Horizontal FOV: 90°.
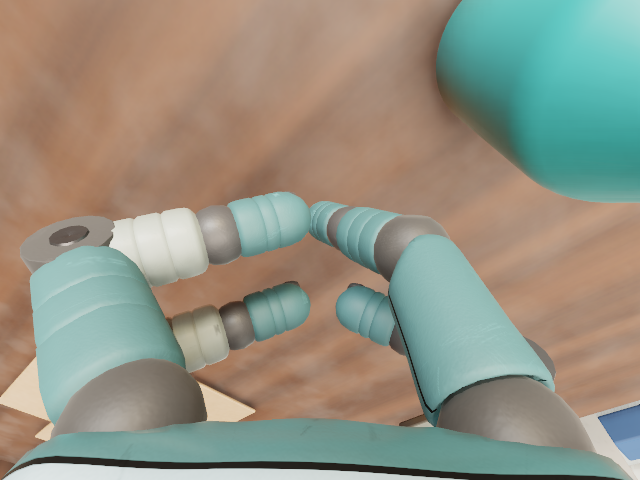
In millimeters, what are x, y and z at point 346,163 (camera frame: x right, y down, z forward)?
(13, -38, 157)

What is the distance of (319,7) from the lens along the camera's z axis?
4.76 inches

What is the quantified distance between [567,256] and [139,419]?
0.730 ft

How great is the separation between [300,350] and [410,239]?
0.196 metres

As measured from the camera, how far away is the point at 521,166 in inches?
3.25

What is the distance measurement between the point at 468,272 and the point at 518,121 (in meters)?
0.039

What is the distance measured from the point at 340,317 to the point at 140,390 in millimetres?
76

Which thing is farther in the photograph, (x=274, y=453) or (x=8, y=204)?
(x=8, y=204)

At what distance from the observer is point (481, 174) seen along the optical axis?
6.23 inches

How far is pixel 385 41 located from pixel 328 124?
39 millimetres

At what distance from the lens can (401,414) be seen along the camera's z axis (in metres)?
0.299

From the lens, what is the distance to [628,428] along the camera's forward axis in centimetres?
162.1

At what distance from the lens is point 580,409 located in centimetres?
28.6

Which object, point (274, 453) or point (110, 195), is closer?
point (274, 453)

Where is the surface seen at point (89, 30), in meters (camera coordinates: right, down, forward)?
(-0.092, -0.083, 0.127)

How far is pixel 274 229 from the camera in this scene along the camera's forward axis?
85 mm

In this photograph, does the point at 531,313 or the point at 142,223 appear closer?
the point at 142,223

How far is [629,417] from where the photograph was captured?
64.67 inches

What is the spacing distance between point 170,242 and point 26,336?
0.266 m

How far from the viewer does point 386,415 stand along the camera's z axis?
301mm

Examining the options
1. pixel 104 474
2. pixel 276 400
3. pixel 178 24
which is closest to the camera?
pixel 104 474

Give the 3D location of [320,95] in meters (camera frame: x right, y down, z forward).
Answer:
(0.000, -0.063, 0.139)

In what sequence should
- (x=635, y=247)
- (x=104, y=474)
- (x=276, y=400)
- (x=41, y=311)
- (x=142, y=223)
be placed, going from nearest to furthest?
(x=104, y=474)
(x=41, y=311)
(x=142, y=223)
(x=635, y=247)
(x=276, y=400)
